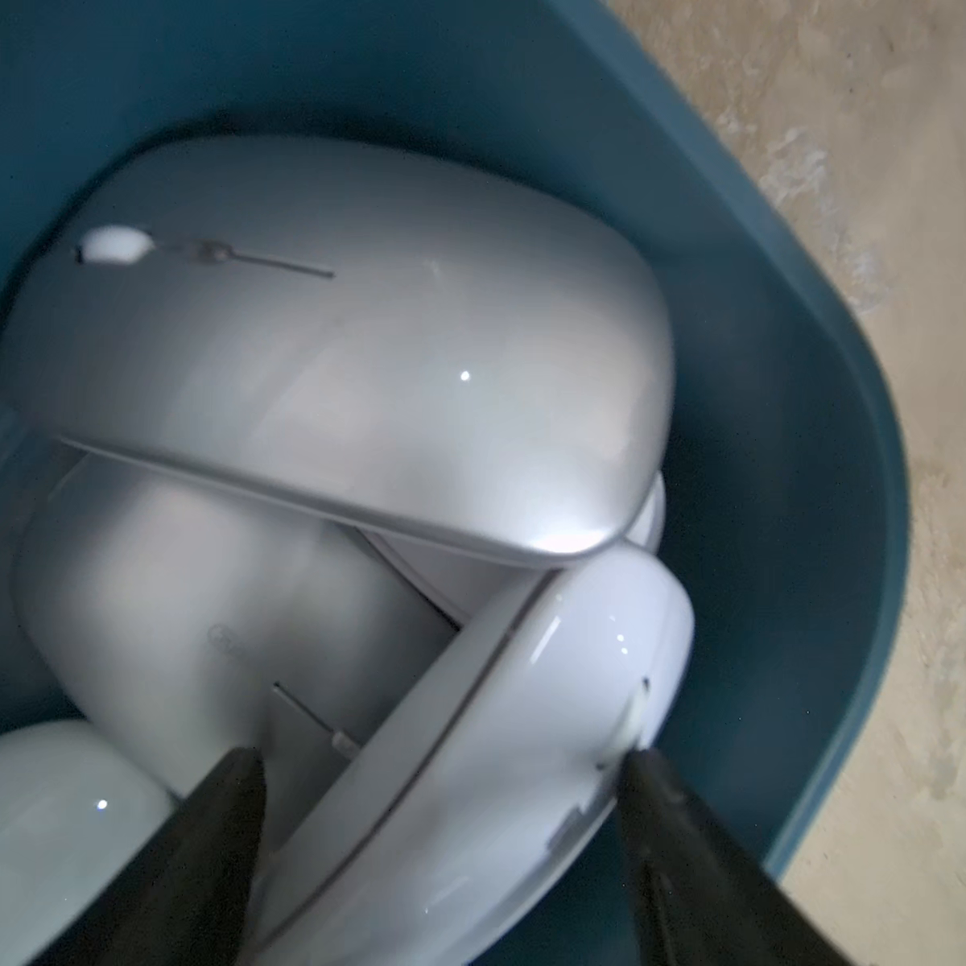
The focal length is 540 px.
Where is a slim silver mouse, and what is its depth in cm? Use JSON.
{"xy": [347, 330], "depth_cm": 7.1}
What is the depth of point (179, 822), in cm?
7.4
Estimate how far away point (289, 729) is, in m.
0.097
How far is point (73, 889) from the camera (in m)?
0.092
